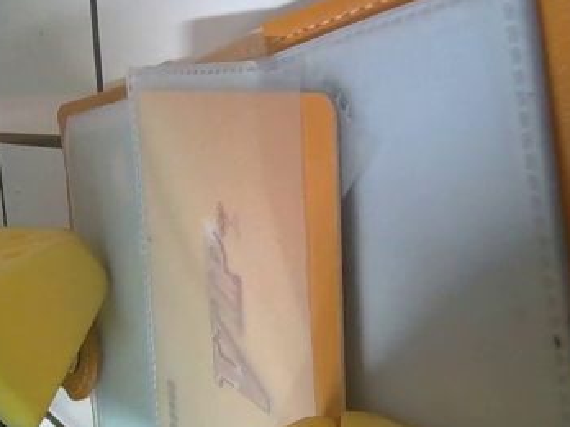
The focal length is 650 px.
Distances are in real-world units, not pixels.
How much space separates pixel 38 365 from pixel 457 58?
0.11m

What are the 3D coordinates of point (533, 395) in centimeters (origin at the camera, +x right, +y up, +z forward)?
(2.7, -2.0, 6.8)

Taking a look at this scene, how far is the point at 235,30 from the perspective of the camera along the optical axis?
4.63 inches

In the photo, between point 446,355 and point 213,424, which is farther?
point 213,424

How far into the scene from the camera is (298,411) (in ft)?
0.31

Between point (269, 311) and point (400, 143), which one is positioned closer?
point (400, 143)

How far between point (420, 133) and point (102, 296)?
98 mm

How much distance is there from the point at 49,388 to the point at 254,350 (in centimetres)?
5.7

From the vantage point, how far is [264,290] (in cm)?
9.8

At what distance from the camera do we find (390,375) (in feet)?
0.28

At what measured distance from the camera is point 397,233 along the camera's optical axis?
0.260ft

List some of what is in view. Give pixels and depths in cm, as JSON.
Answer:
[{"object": "gold card", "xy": [236, 239], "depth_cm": 10.1}]

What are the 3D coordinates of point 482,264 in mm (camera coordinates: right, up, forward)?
(22, -6, 70)

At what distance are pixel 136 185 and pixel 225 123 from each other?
3.4 cm

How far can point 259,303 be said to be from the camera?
0.10 metres

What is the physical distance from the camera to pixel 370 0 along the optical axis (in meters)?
0.08

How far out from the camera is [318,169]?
0.09 m

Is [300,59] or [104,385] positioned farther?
[104,385]
